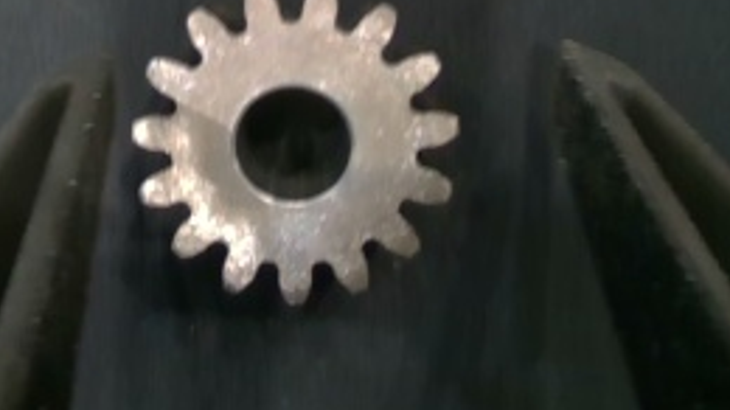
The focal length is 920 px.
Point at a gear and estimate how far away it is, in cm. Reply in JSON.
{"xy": [282, 71], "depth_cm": 11.4}
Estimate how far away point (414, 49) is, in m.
0.138
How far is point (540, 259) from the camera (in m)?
0.142
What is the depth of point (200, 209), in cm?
11.7
